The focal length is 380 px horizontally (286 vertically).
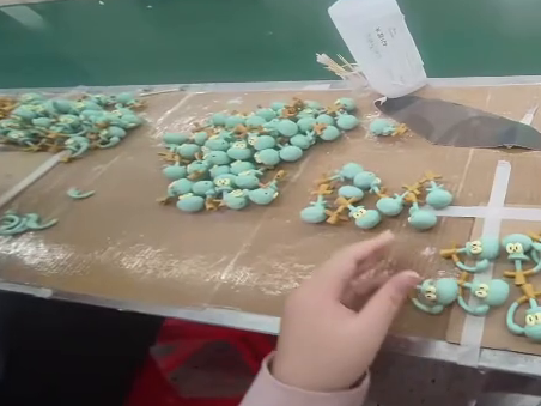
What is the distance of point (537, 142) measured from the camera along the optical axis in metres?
0.332

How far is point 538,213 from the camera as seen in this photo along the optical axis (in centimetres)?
28.7

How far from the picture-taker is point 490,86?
423 mm

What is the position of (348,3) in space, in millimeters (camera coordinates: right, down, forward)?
(67, -285, 409)

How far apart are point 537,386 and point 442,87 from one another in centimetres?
46.2

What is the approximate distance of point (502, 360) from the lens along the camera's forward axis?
251 mm

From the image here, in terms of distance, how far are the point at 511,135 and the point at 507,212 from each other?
0.126 meters

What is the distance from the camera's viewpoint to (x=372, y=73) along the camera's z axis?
46.4cm

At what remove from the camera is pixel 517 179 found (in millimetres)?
324

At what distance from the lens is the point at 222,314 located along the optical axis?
17.20 inches

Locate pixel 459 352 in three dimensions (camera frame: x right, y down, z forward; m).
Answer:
(0.127, 0.152, 0.273)

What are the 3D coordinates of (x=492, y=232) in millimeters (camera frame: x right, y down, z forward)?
(177, 40, 302)

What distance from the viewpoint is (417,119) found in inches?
17.69

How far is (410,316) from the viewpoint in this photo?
312 mm
